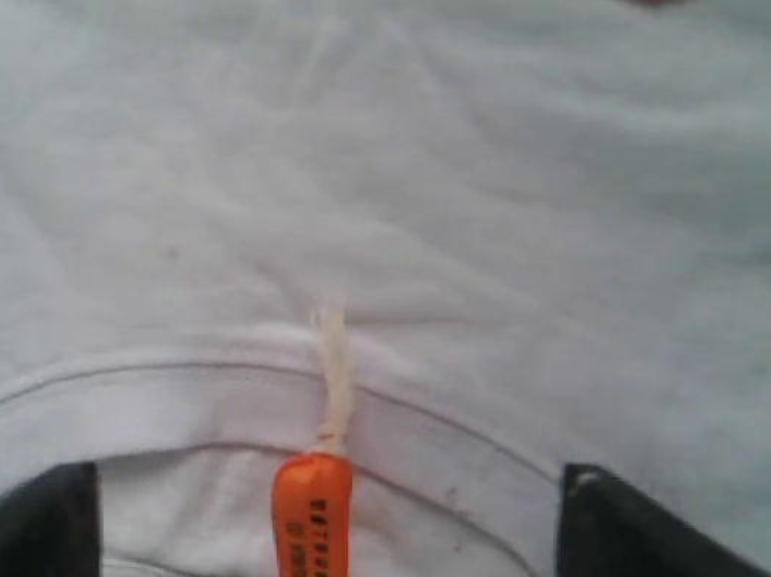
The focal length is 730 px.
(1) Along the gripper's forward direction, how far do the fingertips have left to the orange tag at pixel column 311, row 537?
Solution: 8 mm.
